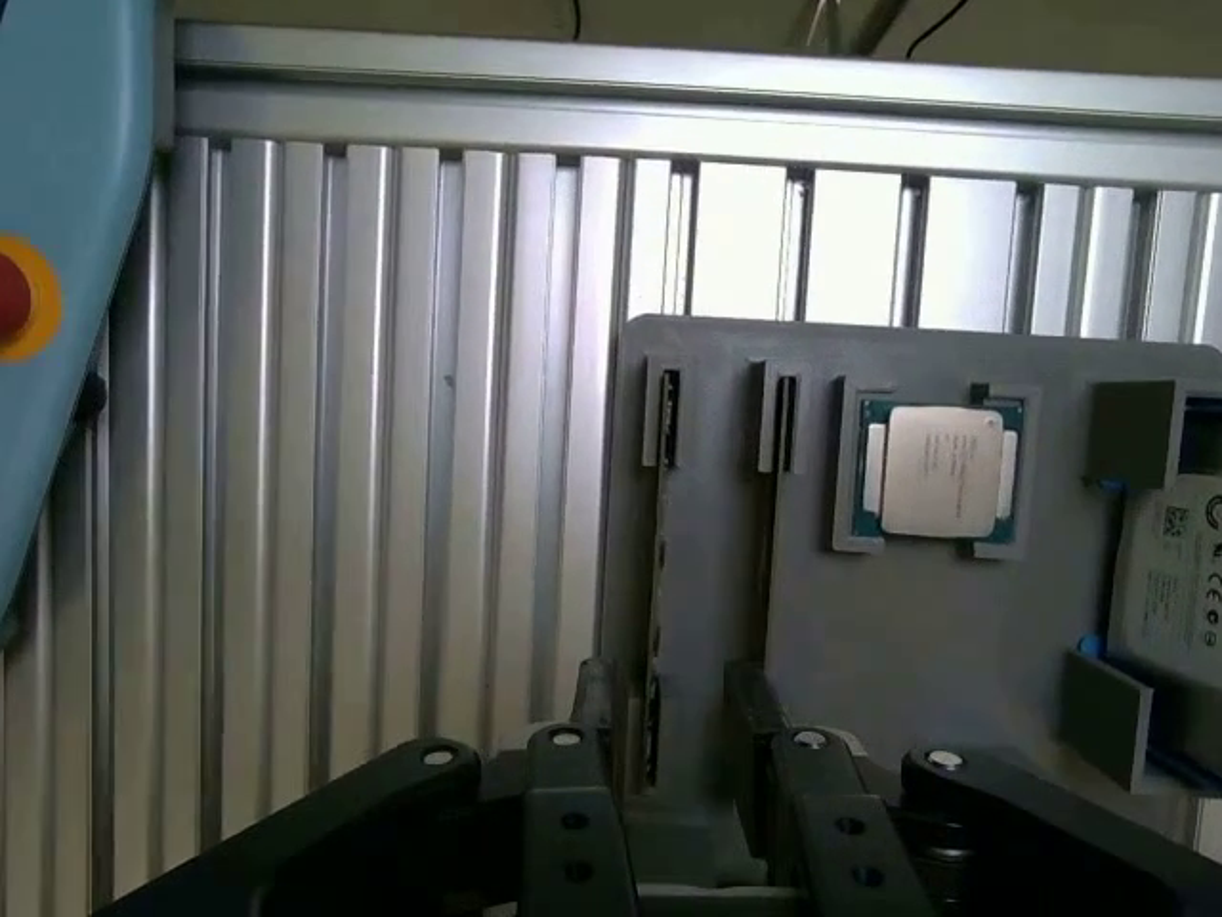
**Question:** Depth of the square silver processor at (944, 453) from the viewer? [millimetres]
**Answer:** 241 mm

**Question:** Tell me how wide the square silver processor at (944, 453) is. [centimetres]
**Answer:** 3.9 cm

